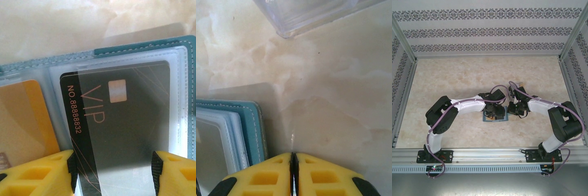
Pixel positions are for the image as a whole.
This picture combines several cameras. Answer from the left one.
- Please report the distance between the fingertips and the dark grey VIP credit card at (x=125, y=123). Answer in centimetres. Leave out the unit.
= 2.3
- Please report the distance between the fingertips and the teal card holder at (x=188, y=81). Answer in centimetres. Leave out the unit.
= 6.2
- Please report the distance between the fingertips and the tan card at (x=15, y=123). Answer in centimetres. Leave out the unit.
= 5.6
